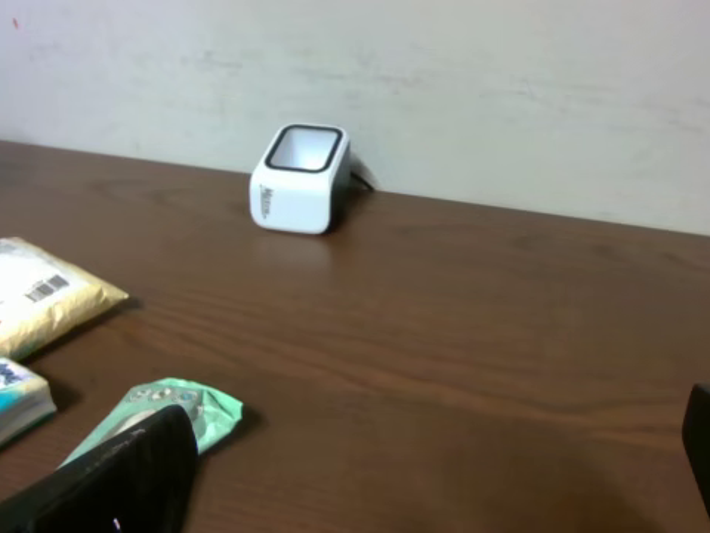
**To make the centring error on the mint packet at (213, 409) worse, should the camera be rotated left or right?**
Right

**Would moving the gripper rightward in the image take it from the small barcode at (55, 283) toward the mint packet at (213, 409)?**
Yes

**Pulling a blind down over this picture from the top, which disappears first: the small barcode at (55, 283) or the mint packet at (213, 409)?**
The small barcode

